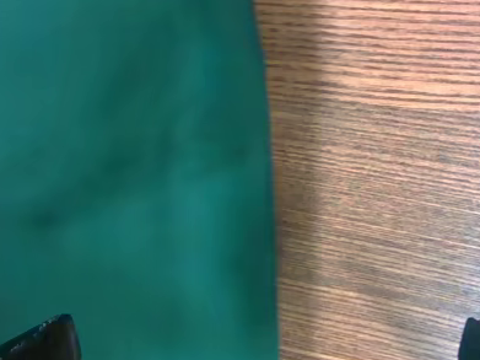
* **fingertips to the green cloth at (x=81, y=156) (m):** 0.147
